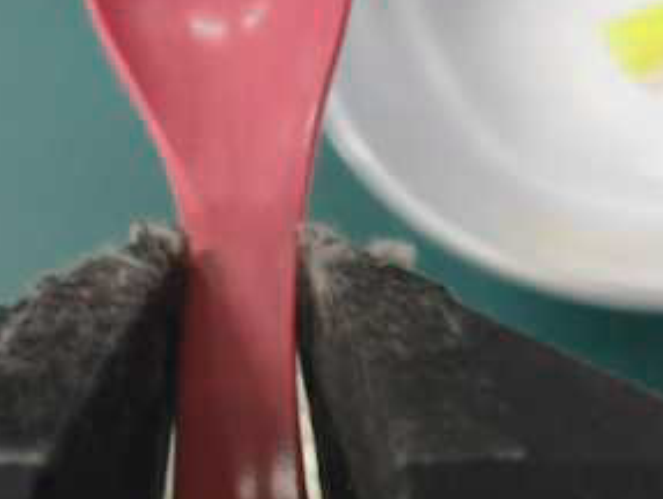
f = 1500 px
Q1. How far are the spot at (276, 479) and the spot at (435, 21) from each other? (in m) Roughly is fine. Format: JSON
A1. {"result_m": 0.23}

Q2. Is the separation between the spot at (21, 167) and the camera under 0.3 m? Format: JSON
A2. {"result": false}

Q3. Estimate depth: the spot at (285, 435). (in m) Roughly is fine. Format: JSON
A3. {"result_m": 0.13}

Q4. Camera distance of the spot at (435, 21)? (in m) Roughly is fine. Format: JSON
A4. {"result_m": 0.34}

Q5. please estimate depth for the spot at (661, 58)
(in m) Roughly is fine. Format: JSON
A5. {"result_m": 0.35}

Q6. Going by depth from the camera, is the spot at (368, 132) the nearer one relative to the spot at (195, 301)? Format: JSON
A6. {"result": false}

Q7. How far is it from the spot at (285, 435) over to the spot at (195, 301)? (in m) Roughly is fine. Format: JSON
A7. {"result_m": 0.02}

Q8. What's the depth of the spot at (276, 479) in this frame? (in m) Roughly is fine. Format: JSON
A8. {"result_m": 0.13}

